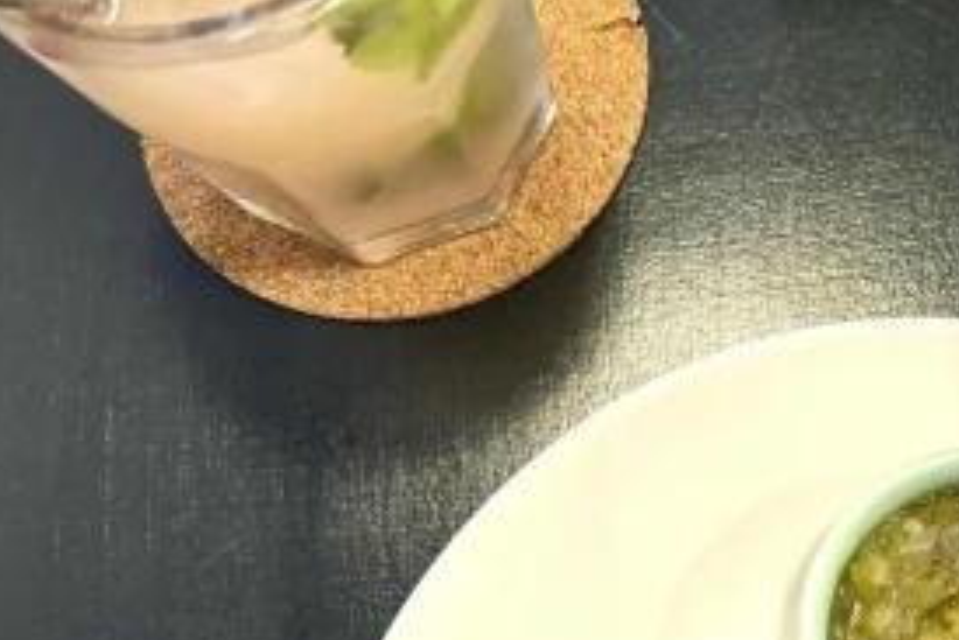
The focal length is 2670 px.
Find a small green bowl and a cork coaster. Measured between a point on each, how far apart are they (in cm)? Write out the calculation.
Small green bowl: pixel (827, 589), depth ≈ 49.9 cm
Cork coaster: pixel (540, 197), depth ≈ 55.1 cm
Gap across the image ≈ 9.8 cm
Depth gap = 55.1 - 49.9 = 5.2 cm
Distance = √(gap across the image² + depth gap²) = √(9.8² + 5.2²) = 11.1 cm
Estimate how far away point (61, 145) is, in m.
0.55
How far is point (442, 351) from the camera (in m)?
0.54
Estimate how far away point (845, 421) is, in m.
0.52
